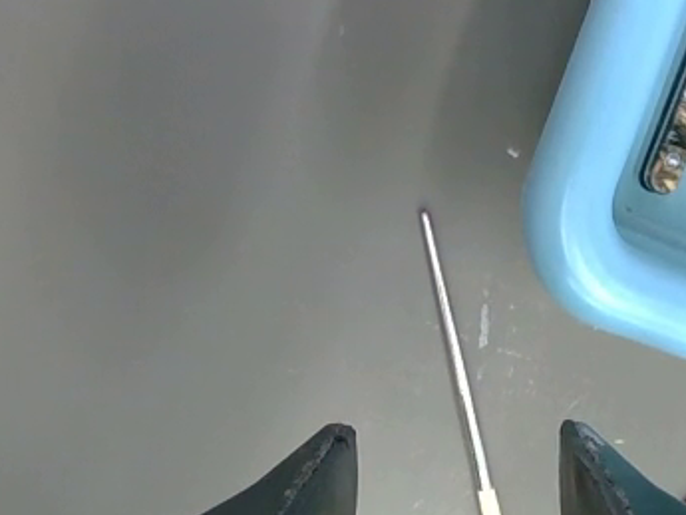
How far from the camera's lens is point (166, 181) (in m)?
0.244

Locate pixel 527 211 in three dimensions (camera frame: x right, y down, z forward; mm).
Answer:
(42, -10, 175)

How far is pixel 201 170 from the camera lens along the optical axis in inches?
9.65

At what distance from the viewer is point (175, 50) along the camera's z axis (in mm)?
239

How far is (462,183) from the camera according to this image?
0.259 metres

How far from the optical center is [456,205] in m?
0.259

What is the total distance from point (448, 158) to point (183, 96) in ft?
0.273

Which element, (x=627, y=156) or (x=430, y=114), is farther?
(x=430, y=114)

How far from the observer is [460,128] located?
0.256m

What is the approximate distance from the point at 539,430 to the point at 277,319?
0.347ft

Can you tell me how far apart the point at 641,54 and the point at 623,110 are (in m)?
0.012

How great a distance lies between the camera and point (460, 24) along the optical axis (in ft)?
0.822

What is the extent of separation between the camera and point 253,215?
0.819 ft

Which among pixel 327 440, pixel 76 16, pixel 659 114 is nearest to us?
pixel 327 440

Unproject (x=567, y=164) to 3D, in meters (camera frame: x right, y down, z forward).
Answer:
(0.050, -0.021, 0.170)

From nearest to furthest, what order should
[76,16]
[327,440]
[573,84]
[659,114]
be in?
[327,440], [573,84], [76,16], [659,114]

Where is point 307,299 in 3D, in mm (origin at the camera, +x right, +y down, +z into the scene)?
(-11, 14, 256)

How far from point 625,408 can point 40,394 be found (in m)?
0.203

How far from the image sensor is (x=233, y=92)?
243mm

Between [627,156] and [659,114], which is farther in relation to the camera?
[659,114]

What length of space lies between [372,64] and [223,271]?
0.259ft

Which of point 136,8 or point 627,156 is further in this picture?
point 136,8

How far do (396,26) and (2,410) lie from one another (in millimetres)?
168
